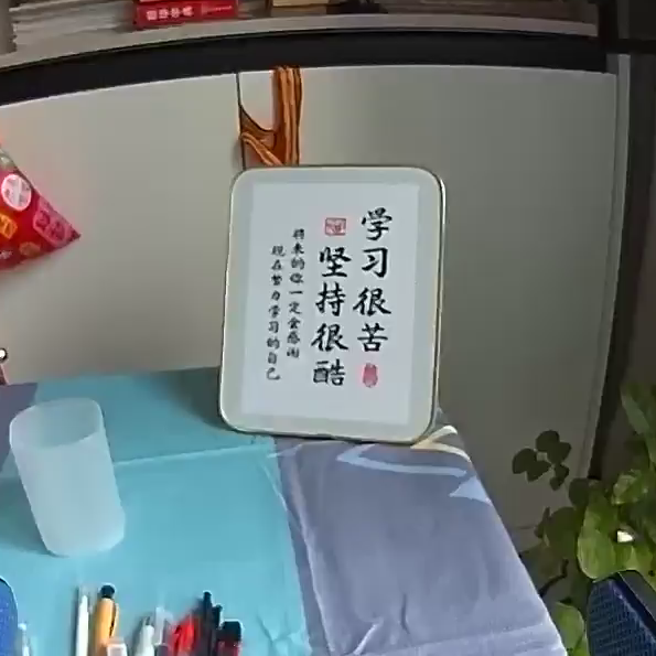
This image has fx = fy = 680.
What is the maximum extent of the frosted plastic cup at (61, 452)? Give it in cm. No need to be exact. 12 cm
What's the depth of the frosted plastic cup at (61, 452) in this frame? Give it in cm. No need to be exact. 43 cm
